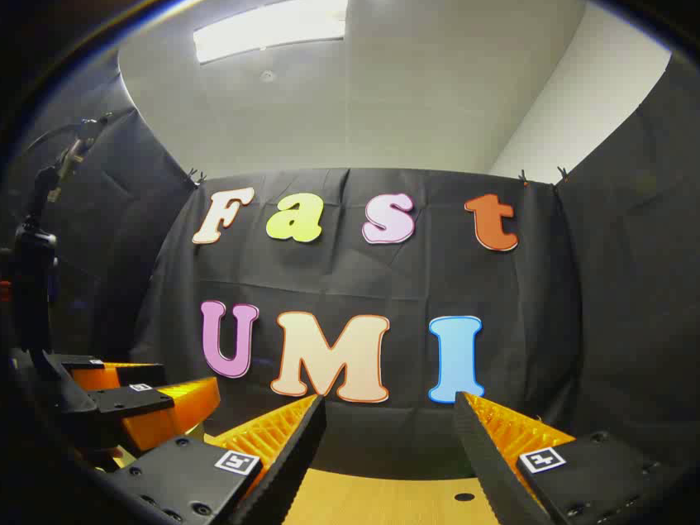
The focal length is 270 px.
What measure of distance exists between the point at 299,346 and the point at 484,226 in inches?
32.24

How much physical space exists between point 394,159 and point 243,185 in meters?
1.914

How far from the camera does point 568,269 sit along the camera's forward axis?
0.727m

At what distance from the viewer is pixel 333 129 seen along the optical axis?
2.318m

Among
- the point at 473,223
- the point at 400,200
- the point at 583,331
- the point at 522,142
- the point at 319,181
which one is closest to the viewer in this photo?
the point at 583,331

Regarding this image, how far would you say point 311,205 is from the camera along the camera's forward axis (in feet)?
3.539

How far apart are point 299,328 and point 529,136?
2.366 m

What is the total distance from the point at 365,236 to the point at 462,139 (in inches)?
81.79

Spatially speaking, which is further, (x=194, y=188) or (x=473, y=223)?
(x=194, y=188)

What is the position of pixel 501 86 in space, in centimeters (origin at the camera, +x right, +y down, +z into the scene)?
(117.9, -175.4, 149.5)

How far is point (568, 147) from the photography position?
3.635ft

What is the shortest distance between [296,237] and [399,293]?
45.9 centimetres

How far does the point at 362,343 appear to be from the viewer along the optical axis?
0.770 metres

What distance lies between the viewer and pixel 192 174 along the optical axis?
1306mm

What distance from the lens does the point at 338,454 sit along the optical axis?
611mm

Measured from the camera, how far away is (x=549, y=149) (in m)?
1.339

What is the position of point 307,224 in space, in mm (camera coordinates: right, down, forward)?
(-172, -170, 1028)

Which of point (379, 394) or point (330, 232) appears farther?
point (330, 232)

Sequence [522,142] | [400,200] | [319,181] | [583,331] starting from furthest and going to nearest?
[522,142] > [319,181] > [400,200] > [583,331]

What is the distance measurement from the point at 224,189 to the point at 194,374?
99.9cm

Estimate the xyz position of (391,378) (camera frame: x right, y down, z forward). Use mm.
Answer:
(111, 385, 701)

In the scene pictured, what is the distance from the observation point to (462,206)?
0.972 m

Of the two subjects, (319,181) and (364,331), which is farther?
(319,181)
